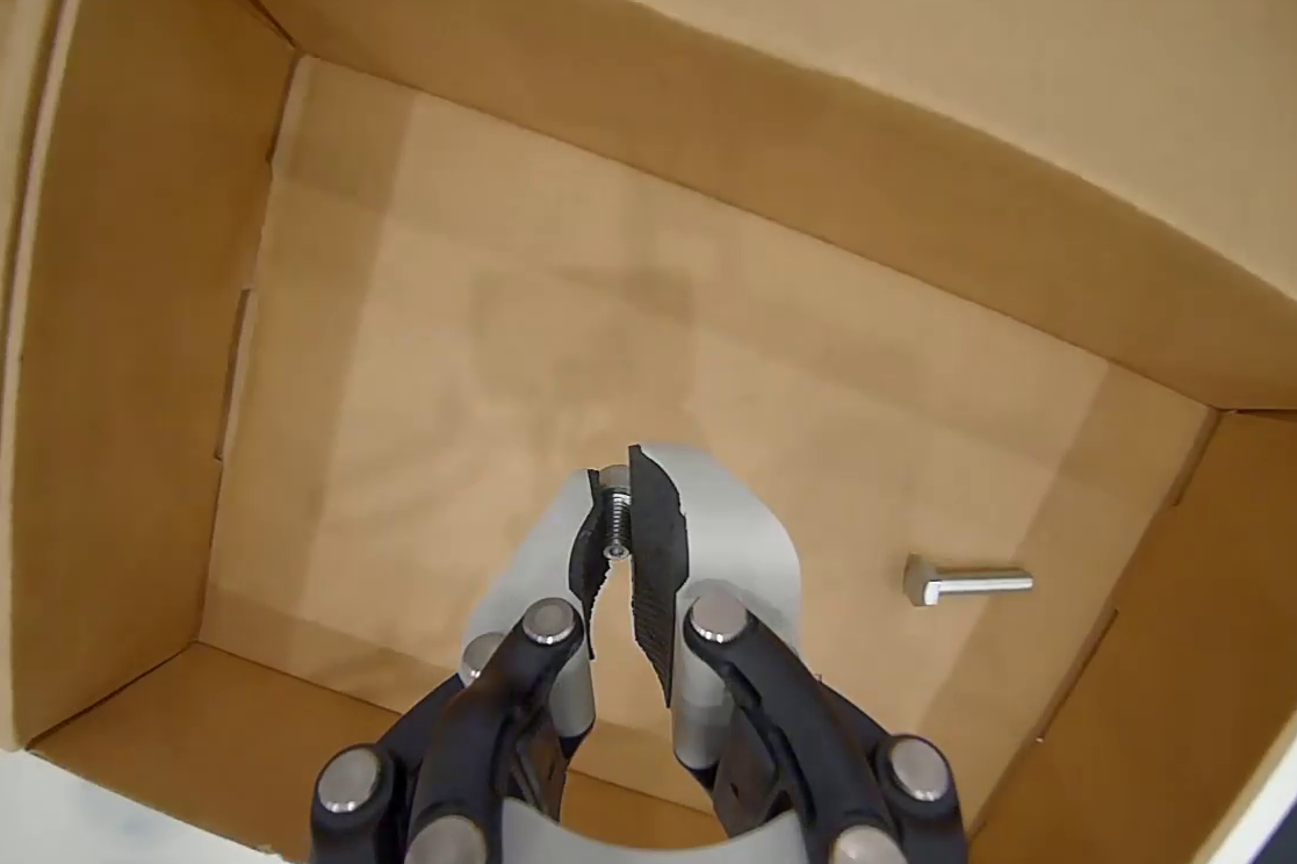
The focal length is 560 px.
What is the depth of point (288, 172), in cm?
16.5
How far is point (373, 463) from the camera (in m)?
0.186
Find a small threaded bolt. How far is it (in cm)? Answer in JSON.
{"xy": [614, 513], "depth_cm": 12.4}
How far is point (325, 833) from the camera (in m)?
0.064
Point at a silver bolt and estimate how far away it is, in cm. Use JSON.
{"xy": [968, 584], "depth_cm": 17.5}
